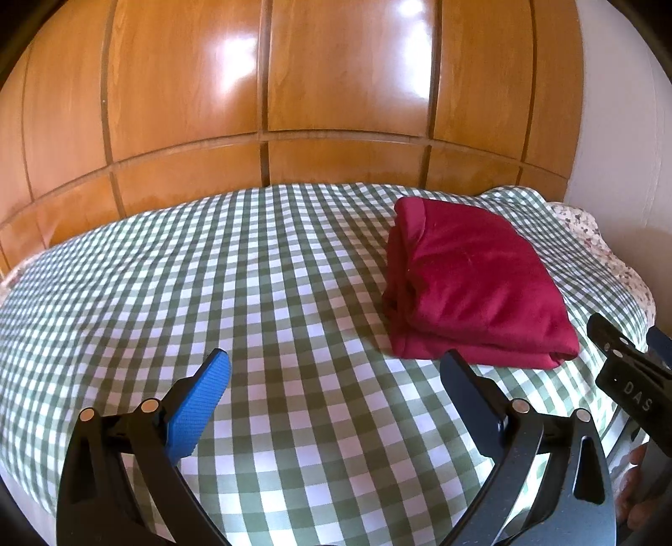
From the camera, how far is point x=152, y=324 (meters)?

0.239

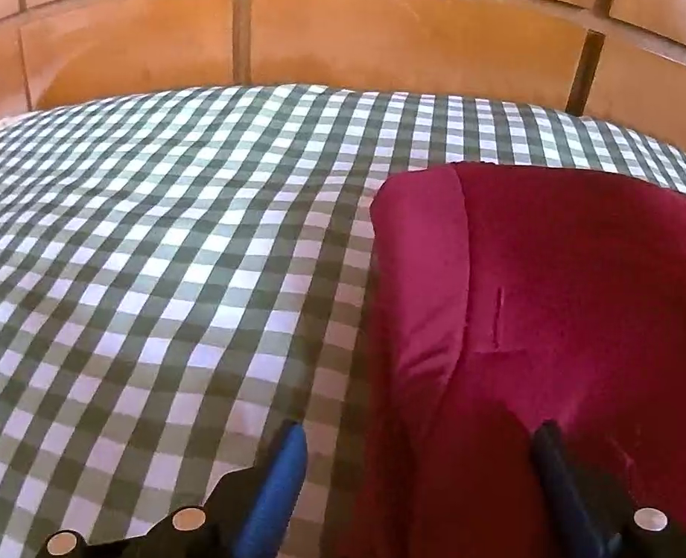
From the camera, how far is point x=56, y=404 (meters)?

0.191

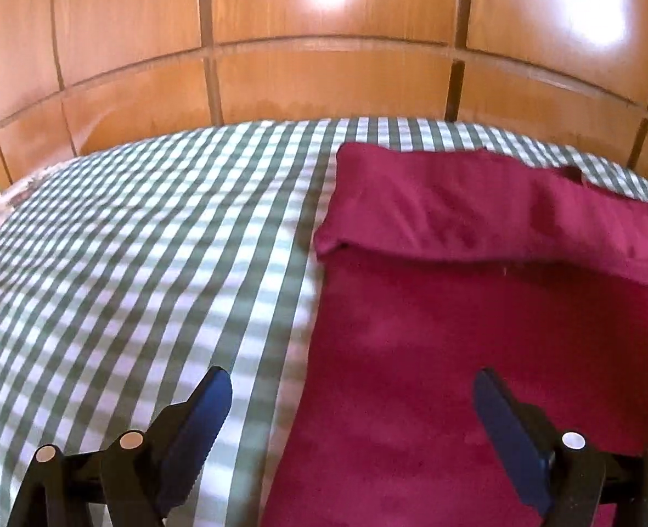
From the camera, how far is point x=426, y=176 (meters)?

0.302

